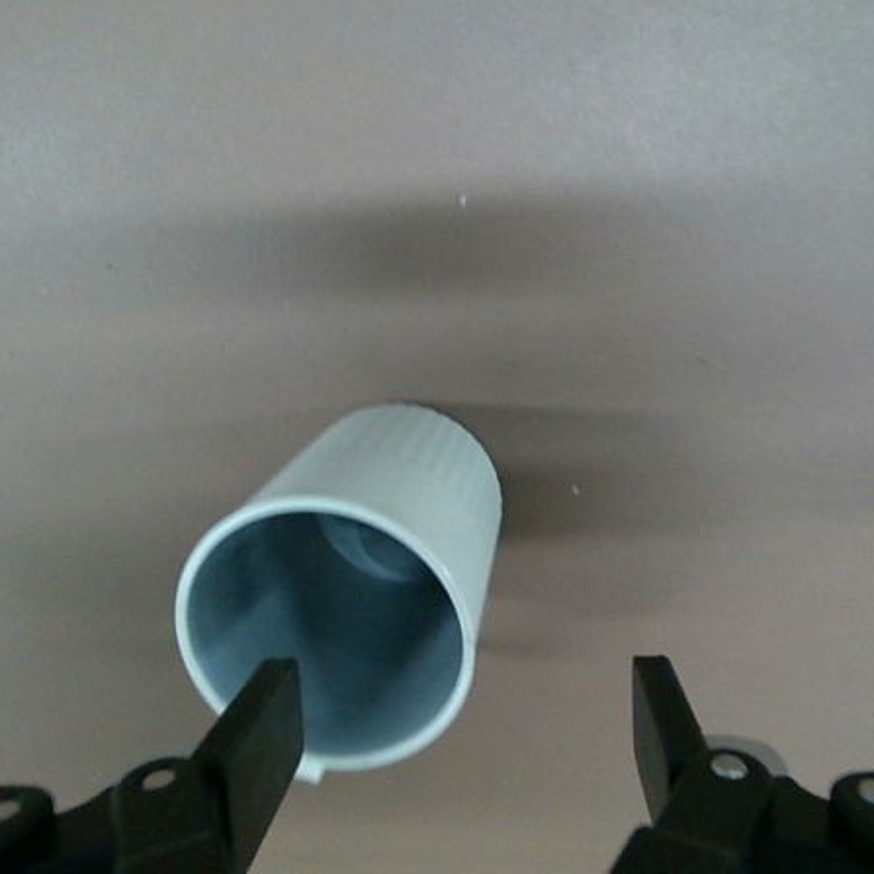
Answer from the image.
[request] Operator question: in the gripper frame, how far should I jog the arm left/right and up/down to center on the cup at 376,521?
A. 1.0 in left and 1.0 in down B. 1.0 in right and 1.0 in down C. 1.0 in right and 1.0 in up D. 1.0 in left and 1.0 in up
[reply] D
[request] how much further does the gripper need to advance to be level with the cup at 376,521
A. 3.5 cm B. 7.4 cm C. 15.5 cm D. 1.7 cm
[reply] A
